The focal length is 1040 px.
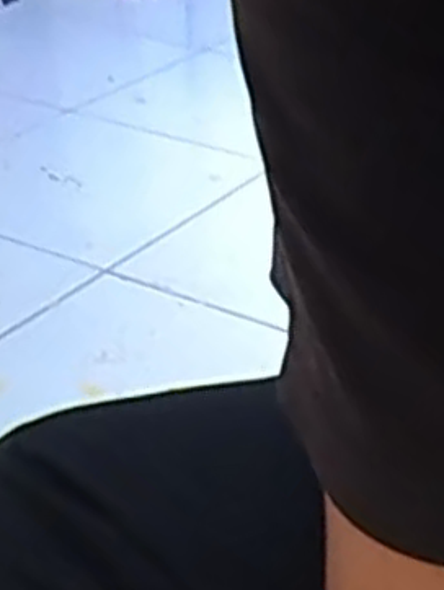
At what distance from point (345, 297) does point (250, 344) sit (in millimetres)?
676

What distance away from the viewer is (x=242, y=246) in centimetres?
104.5

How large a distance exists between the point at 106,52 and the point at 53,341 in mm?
868

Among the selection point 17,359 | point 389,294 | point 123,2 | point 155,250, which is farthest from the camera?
point 123,2

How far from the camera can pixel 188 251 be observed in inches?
39.98

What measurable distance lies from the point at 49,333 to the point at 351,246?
0.653 metres

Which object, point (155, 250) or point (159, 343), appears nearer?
point (159, 343)

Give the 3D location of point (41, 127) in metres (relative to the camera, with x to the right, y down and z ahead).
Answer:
(-0.198, -0.182, 1.204)

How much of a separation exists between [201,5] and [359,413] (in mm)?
1576

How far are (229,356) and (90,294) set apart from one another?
13.1 centimetres

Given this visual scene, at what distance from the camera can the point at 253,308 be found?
102.0 cm

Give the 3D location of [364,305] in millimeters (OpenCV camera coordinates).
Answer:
(31, 2, 229)

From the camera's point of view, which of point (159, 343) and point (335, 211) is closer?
point (335, 211)

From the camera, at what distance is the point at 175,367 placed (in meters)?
0.872

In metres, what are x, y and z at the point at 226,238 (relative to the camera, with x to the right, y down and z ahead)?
(0.005, -0.054, 1.040)

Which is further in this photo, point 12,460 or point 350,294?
point 12,460

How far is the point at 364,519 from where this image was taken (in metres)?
0.239

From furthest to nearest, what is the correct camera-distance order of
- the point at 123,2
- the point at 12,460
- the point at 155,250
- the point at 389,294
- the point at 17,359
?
the point at 123,2 > the point at 155,250 > the point at 17,359 > the point at 12,460 > the point at 389,294

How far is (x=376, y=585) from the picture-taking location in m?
0.241

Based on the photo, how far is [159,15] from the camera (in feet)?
5.563

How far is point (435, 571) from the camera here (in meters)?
0.231

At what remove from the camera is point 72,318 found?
34.57 inches

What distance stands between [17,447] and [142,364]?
48.6 cm
